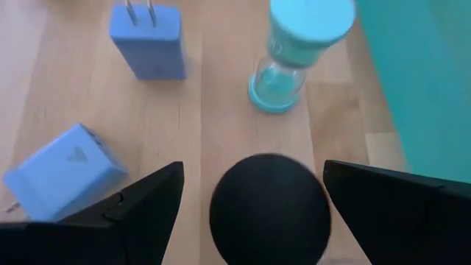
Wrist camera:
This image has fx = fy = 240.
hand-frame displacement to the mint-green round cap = Right by 27 millimeters, up by 64 millimeters, forward by 30 millimeters.
